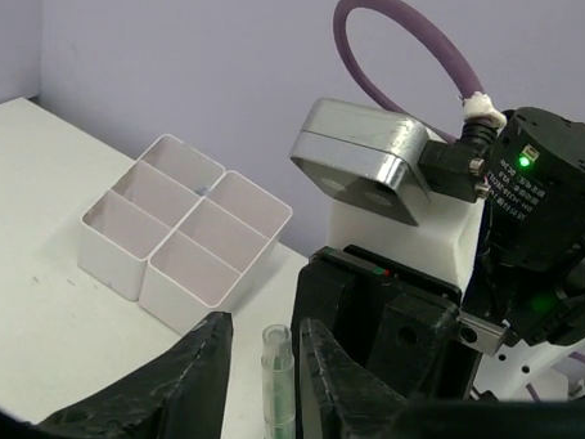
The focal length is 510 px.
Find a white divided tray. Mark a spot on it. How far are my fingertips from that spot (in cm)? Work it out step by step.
Where the fingertips would meet: pixel (262, 327), depth ≈ 14.9 cm
White divided tray: pixel (184, 231), depth ≈ 59.1 cm
Forward = object depth - fingertip depth = 59.1 - 14.9 = 44.2 cm
Right of the fingertips ≈ -10.9 cm
Down from the fingertips ≈ -6.3 cm
Straight-line distance = sqrt(forward^2 + right^2 + down^2) = sqrt(44.2^2 + (-10.9)^2 + (-6.3)^2) = 46.0 cm
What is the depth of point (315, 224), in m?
0.786
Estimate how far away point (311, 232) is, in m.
0.796
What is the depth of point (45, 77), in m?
0.833
